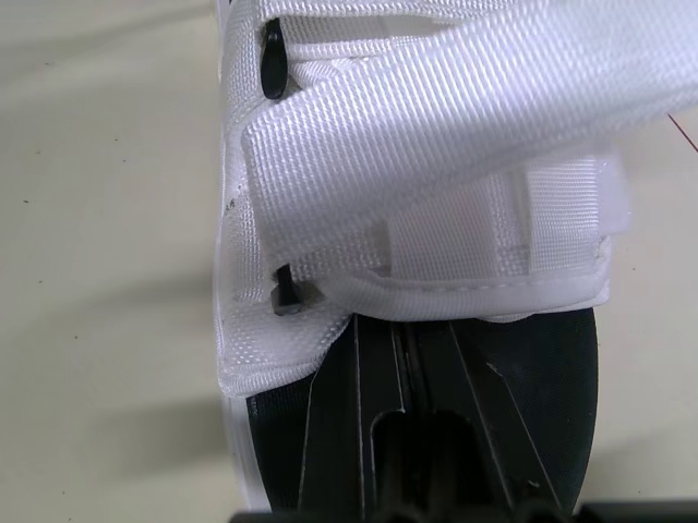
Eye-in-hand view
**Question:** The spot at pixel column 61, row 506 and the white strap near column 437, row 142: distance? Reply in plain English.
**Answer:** 9.7 cm

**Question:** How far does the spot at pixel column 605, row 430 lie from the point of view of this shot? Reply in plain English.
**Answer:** It's 10.6 cm away.

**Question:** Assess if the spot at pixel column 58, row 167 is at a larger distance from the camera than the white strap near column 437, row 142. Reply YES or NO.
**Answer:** YES.

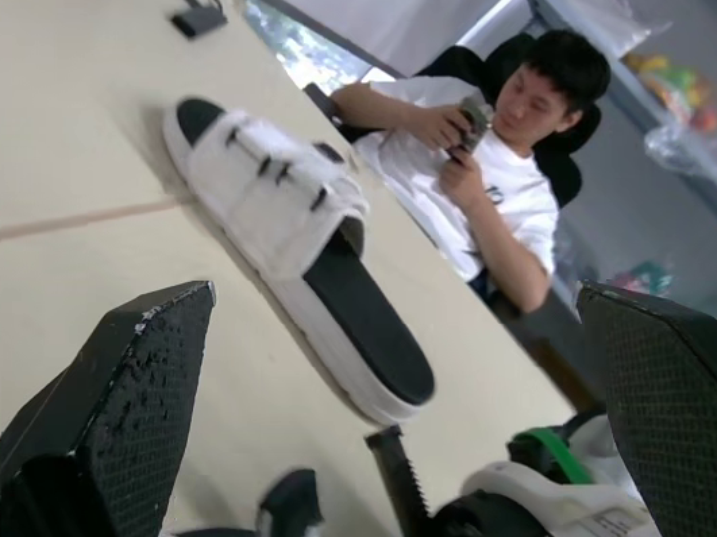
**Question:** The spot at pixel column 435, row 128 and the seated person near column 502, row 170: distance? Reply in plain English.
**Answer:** 26.4 cm

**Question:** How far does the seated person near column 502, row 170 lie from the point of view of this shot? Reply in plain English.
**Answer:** It's 114.7 cm away.

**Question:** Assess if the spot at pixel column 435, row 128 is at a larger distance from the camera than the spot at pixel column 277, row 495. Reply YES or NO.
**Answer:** YES.

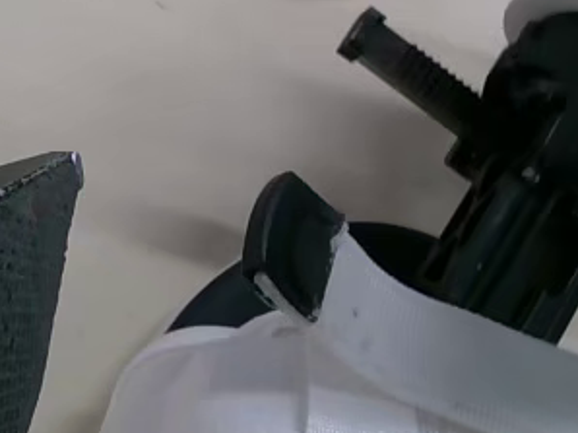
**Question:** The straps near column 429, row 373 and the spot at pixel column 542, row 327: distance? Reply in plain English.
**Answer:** 4.1 cm

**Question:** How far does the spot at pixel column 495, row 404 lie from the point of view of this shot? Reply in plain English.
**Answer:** It's 14.0 cm away.

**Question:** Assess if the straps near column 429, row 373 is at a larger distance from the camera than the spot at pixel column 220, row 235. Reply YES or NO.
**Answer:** NO.

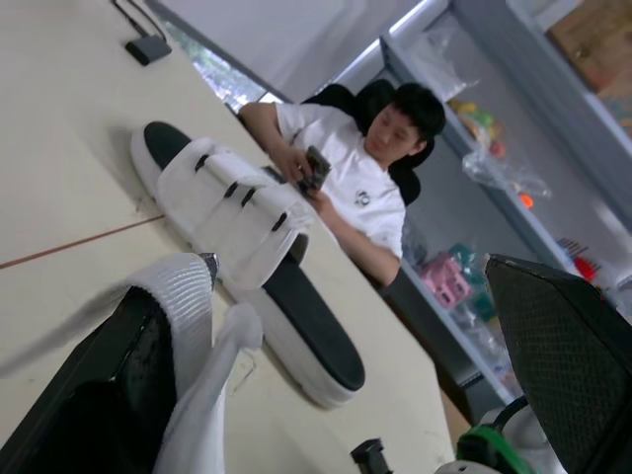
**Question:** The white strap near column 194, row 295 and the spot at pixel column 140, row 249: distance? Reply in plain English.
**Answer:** 17.1 cm

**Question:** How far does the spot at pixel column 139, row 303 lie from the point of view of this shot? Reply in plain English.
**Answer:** It's 6.8 cm away.

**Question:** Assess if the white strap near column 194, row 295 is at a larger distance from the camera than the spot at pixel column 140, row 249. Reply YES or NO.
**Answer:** NO.

